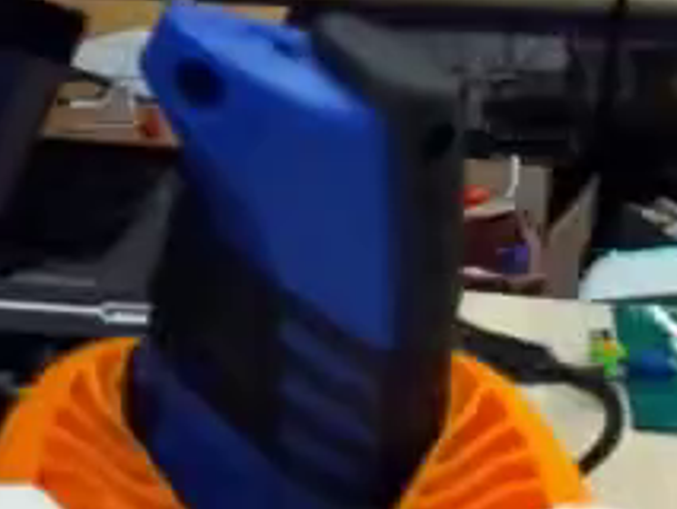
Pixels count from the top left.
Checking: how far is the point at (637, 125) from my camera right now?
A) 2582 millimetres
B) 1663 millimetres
A
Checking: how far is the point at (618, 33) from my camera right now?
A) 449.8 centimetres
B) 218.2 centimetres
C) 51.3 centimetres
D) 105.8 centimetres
B
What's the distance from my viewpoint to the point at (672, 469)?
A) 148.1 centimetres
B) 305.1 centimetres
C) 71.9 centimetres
C
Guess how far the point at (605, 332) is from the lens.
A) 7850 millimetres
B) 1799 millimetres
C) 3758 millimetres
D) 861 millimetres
D
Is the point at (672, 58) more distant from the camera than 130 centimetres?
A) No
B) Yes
B
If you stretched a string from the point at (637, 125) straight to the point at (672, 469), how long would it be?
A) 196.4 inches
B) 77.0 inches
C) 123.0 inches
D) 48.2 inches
B
